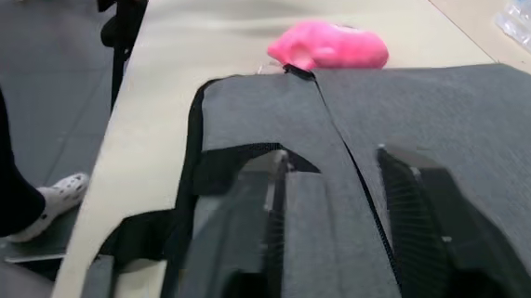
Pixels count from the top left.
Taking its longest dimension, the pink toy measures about 10 cm.
